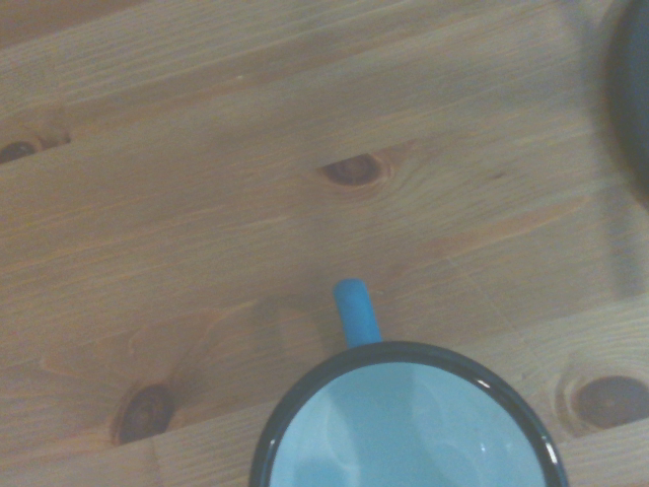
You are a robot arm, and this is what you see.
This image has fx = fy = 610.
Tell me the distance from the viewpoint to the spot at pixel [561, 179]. 26.5 cm
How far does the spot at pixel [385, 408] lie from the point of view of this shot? 25.1 cm
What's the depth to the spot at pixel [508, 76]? 27.5 cm
